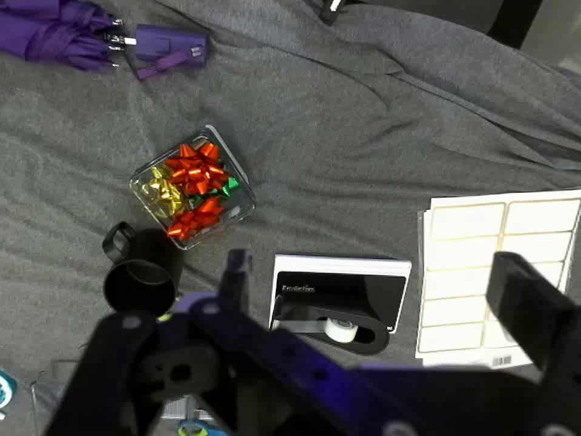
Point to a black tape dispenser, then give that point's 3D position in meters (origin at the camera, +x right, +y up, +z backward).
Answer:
[327,330], at (0.044, -0.137, -0.537)

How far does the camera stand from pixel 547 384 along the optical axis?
0.08m

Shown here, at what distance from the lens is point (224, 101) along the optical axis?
20.66 inches

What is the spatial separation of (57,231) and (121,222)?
0.11 meters

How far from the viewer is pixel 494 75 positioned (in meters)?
0.52

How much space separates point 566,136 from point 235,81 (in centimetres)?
41.3

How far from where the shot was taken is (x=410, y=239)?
60.5 centimetres

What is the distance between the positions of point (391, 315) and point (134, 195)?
0.39 metres

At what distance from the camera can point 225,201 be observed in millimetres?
486

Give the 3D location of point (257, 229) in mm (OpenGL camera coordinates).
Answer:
(-45, -15, -603)

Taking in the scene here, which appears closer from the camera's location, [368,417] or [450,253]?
[368,417]

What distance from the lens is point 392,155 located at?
1.828 ft

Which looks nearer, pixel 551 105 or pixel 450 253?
pixel 551 105

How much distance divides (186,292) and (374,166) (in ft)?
1.05

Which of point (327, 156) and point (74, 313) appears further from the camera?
point (74, 313)

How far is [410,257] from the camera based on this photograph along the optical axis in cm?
61.5

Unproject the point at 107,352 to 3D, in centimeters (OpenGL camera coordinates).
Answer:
(-3.9, -2.9, -9.6)

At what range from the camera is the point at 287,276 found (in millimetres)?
606
